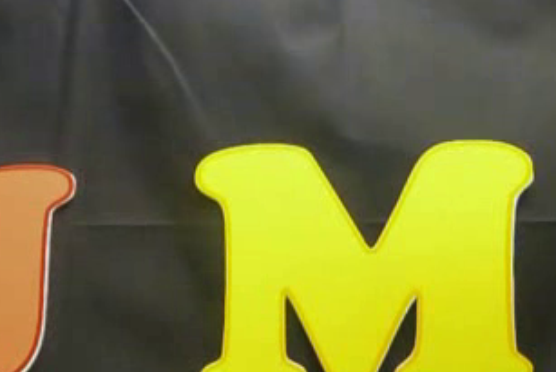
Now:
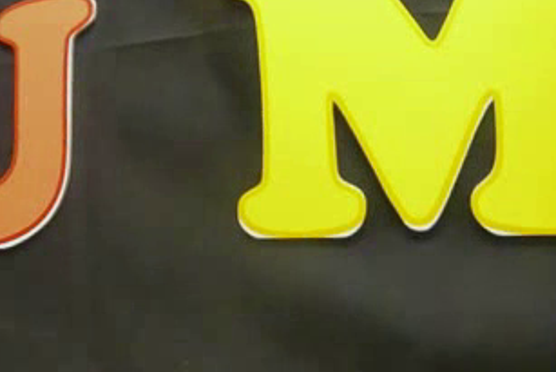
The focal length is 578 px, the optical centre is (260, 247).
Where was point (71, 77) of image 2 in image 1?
[49, 248]
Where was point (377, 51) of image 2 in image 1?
[325, 254]
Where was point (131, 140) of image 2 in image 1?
[105, 314]
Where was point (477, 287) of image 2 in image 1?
out of view
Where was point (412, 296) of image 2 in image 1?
out of view
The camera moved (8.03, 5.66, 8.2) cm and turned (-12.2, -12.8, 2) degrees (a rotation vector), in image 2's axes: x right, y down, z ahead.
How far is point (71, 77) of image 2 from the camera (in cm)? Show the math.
In image 1: (49, 248)
Lens distortion: too large to triangulate
Depth ≈ 44.9 cm
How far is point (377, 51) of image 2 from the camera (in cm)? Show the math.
In image 1: (325, 254)
Lens distortion: too large to triangulate
Depth ≈ 39.3 cm
